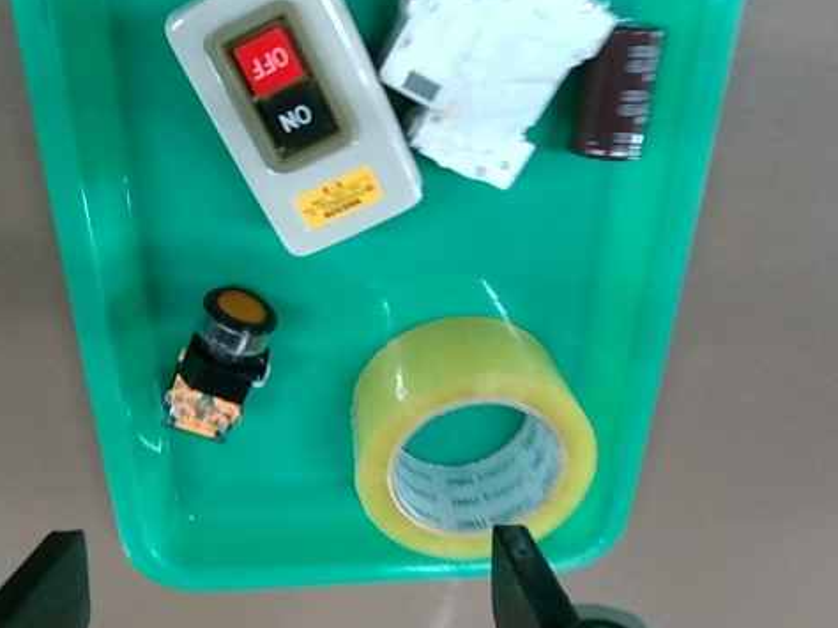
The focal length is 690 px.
Prompt: Does the push button at (x=297, y=115) surpass 4 centimeters in width?
[A] Yes
[B] No
Response: B

